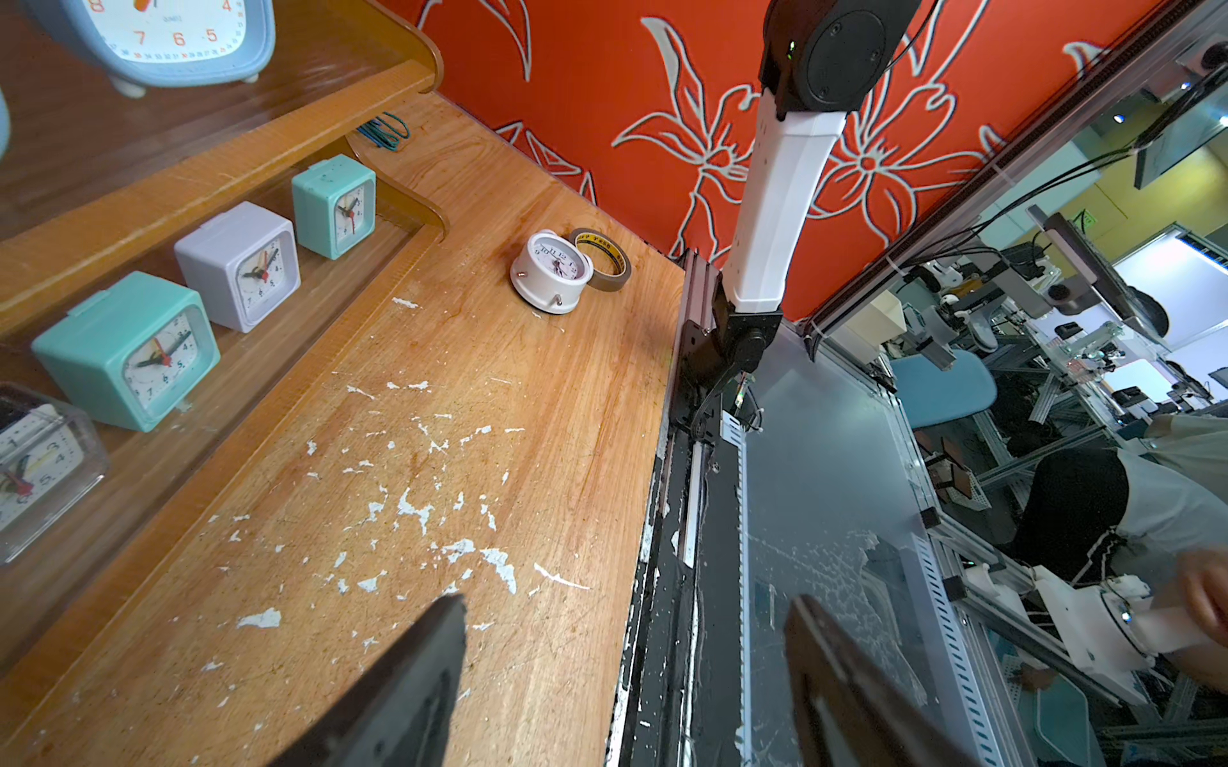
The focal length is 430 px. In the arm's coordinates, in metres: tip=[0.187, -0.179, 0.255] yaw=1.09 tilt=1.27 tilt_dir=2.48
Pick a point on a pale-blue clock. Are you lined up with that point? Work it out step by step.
Pale-blue clock: pixel (334, 187)
Going straight down, the gripper lands at: (415, 730)
Error right in the image ≈ -0.169 m
Error up in the image ≈ 0.299 m
Image right, in the arm's axes = (cos(yaw), sin(yaw)) = (cos(1.09), sin(1.09)) = (0.462, 0.887)
Image up, in the arm's axes = (-sin(yaw), cos(yaw)) = (-0.887, 0.462)
Move = error right × image right + error up × image up = -0.169 × (0.462, 0.887) + 0.299 × (-0.887, 0.462) = (-0.343, -0.012) m
New position = tip + move = (0.187, -0.179) + (-0.343, -0.012) = (-0.156, -0.191) m
Length of the move = √((-0.343)² + (-0.012)²) = 0.343 m
Lined up (within 0.02 m)? 0.343 ≥ 0.02, so no
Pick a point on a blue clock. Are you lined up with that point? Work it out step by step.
Blue clock: pixel (160, 43)
Going straight down, the gripper lands at: (415, 730)
Error right in the image ≈ -0.218 m
Error up in the image ≈ 0.220 m
Image right, in the arm's axes = (cos(yaw), sin(yaw)) = (cos(1.09), sin(1.09)) = (0.462, 0.887)
Image up, in the arm's axes = (-sin(yaw), cos(yaw)) = (-0.887, 0.462)
Move = error right × image right + error up × image up = -0.218 × (0.462, 0.887) + 0.220 × (-0.887, 0.462) = (-0.296, -0.092) m
New position = tip + move = (0.187, -0.179) + (-0.296, -0.092) = (-0.109, -0.271) m
Length of the move = √((-0.296)² + (-0.092)²) = 0.310 m
Lined up (within 0.02 m)? 0.310 ≥ 0.02, so no
